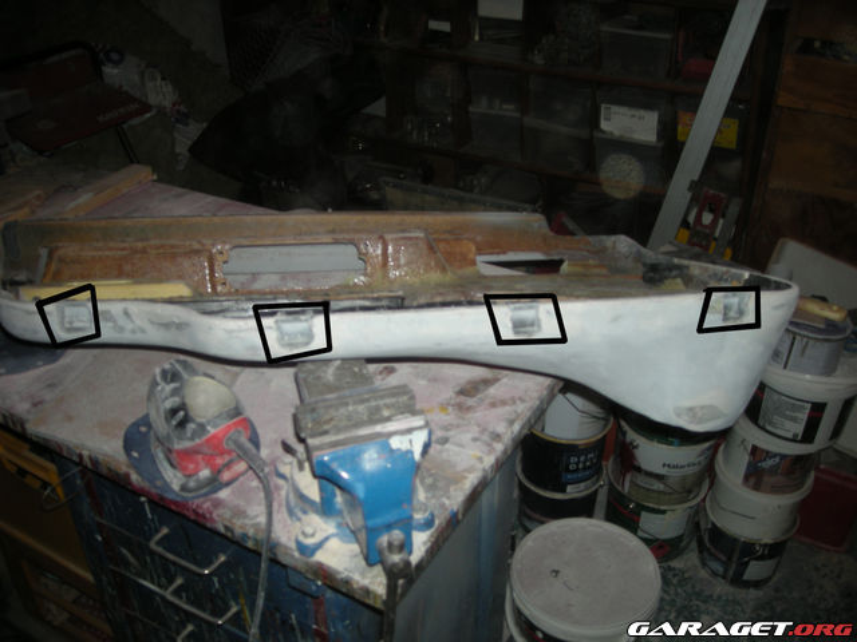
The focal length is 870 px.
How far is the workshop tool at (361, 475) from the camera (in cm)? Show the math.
Edge pixels: (366, 364), (366, 564)
True size parallel to the image plane ≈ 21.4 cm
Size in pixels = 564 - 364 = 200 px
Depth = focal length * true size / size in pixels = 870 * 21.4 / 200 = 93.1 cm
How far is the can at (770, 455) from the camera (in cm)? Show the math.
Edge pixels: (723, 440), (807, 479)
True size parallel to the image plane ≈ 19.3 cm
Size in pixels = sqrt((807 - 723)^2 + (479 - 440)^2) = 93 px
Depth = focal length * true size / size in pixels = 870 * 19.3 / 93 = 180.5 cm
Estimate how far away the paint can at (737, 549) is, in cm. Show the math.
Edge pixels: (698, 516), (792, 537)
True size parallel to the image plane ≈ 21.7 cm
Size in pixels = sqrt((792 - 698)^2 + (537 - 516)^2) = 96 px
Depth = focal length * true size / size in pixels = 870 * 21.7 / 96 = 196.7 cm
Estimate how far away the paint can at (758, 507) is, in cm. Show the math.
Edge pixels: (714, 461), (811, 489)
True size parallel to the image plane ≈ 22.0 cm
Size in pixels = sqrt((811 - 714)^2 + (489 - 461)^2) = 101 px
Depth = focal length * true size / size in pixels = 870 * 22.0 / 101 = 189.5 cm
